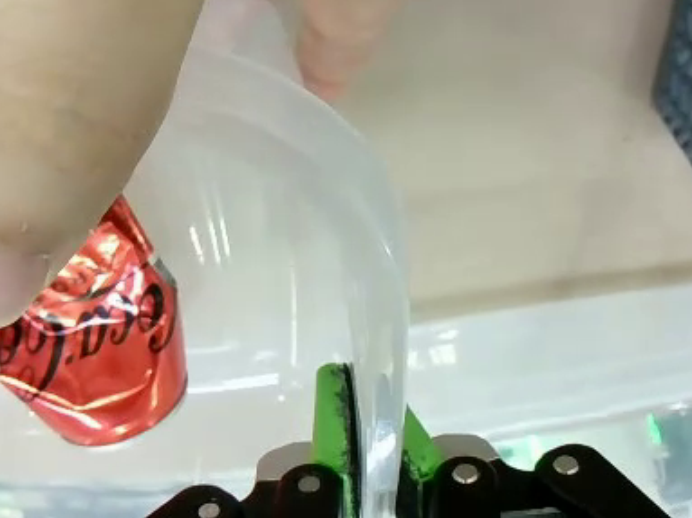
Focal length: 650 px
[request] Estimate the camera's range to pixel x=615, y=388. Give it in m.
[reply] The camera is 0.340 m from pixel x=615, y=388.
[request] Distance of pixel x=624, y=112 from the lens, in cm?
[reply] It's 31.6 cm away.
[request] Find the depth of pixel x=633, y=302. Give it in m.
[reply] It's roughly 0.406 m from the lens.
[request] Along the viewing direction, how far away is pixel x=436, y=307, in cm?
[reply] Maybe 40.3 cm.
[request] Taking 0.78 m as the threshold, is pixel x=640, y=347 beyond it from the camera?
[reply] no
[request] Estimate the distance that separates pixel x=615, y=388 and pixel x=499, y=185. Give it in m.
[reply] Straight line: 0.131 m.
